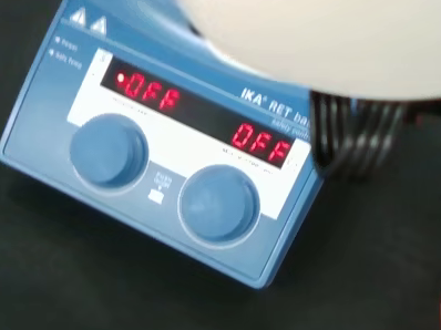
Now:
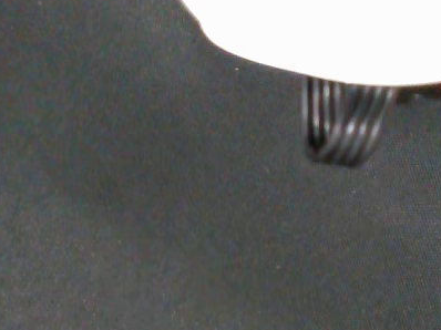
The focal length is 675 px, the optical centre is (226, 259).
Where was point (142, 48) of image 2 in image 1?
[74, 319]
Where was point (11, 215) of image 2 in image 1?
out of view
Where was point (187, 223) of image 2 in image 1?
out of view
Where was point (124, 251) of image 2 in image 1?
out of view
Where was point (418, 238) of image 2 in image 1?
out of view
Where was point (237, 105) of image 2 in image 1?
out of view
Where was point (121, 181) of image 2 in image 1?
out of view
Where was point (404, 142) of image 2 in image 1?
out of view
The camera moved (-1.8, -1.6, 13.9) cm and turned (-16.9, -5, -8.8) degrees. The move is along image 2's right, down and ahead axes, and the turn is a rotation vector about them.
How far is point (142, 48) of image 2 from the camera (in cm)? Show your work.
Same point in image 1: (74, 319)
Lens distortion: small
Corrected for the turn = (74, 319) rotated by (16.9, 5, 8.8) degrees = (140, 99)
Parallax in y = 99 - 48 = 51 px
Pixels from centre = 99 - 259 = -160 px
Depth = (focal length × move down - pixels from centre × move ahead) / parallax = (675 × (-1.6) - (-160) × 13.9) / 51 = (-1080 - (-2224)) / 51 = 1144 / 51 = 22.4 cm
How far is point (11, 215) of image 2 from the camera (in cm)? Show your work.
Same point in image 1: out of view, so can't triangulate
Estimated depth ≈ 22.2 cm
